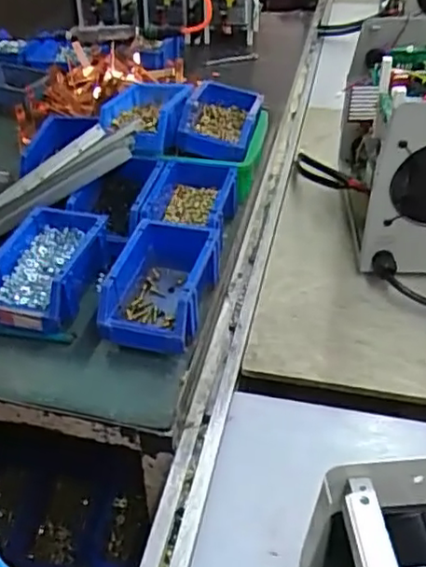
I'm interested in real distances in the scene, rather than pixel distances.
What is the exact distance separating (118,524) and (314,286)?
1.519 feet

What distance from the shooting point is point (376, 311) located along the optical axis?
755 mm

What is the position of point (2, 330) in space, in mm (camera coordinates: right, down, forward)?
(-243, 54, 704)

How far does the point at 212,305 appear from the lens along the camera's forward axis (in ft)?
2.505

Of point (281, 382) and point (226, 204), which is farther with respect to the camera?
point (226, 204)

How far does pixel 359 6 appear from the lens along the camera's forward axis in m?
1.740

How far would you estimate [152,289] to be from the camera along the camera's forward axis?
762mm

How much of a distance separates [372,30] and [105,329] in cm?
53.8

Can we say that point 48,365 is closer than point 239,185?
Yes

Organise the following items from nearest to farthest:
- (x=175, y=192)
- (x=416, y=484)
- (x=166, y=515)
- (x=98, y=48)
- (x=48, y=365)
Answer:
(x=416, y=484) → (x=166, y=515) → (x=48, y=365) → (x=175, y=192) → (x=98, y=48)

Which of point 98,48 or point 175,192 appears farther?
point 98,48

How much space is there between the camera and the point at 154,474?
64.2 cm

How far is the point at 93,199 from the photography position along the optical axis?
0.863 metres

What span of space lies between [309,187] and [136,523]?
55.8 centimetres

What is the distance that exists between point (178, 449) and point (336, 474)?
1.018 ft

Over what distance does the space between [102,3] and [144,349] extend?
1.160 meters

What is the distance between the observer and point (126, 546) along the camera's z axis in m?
0.903

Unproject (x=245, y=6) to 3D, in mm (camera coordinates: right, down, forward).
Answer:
(73, -627, 1393)

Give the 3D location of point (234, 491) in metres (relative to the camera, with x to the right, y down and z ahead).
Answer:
(0.020, 0.194, 0.579)

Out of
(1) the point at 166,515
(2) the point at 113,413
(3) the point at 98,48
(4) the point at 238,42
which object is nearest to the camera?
(1) the point at 166,515

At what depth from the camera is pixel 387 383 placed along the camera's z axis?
26.52 inches

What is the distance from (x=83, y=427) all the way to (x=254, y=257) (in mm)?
349

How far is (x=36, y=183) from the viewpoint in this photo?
87.8cm
